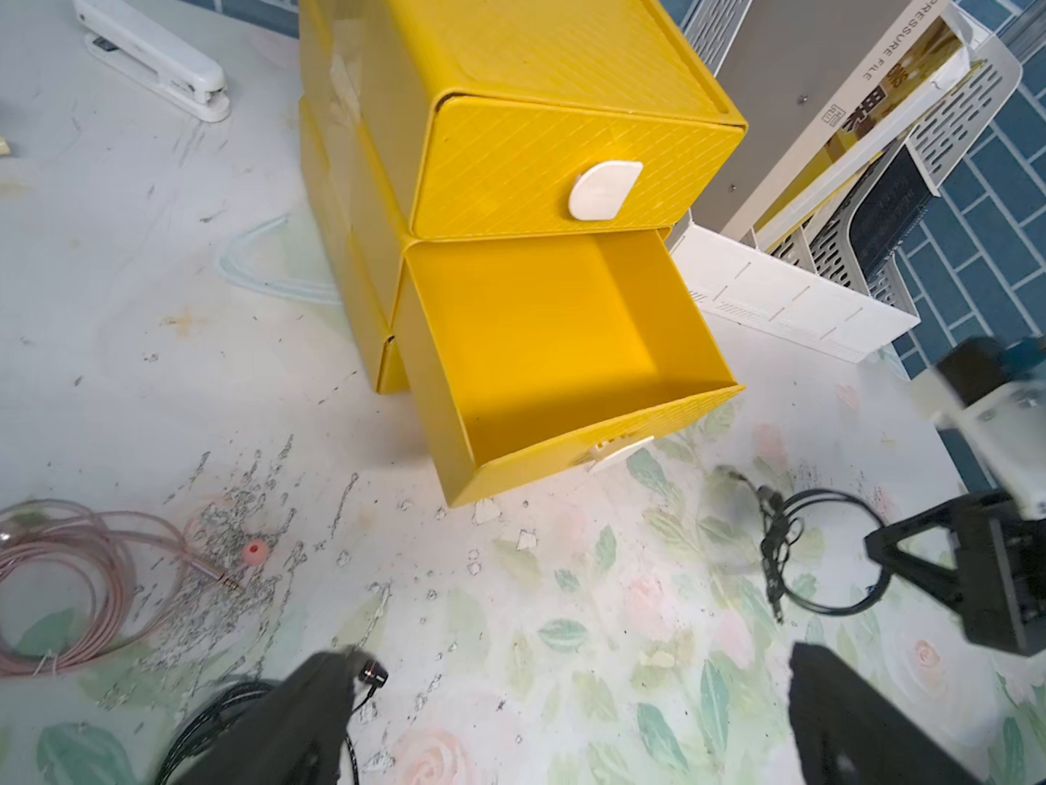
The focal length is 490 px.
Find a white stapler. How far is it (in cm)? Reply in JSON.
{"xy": [150, 56], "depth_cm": 37.0}
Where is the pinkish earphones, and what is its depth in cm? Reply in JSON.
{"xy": [47, 590], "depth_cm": 23.6}
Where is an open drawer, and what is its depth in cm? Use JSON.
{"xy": [550, 348], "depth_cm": 32.3}
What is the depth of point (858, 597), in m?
0.45
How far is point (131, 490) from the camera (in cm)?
26.8
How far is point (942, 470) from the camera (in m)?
0.61
